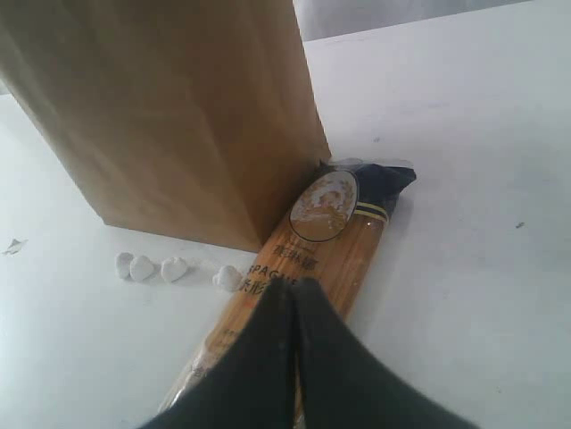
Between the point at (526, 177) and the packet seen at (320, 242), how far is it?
17.0 cm
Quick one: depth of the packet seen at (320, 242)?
32.0 cm
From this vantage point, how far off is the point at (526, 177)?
34.4 cm
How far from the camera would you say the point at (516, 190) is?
33.7 cm
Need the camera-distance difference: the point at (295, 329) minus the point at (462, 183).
-26.5 cm
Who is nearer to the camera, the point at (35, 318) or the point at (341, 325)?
the point at (341, 325)
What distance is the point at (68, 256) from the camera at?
43.6 cm
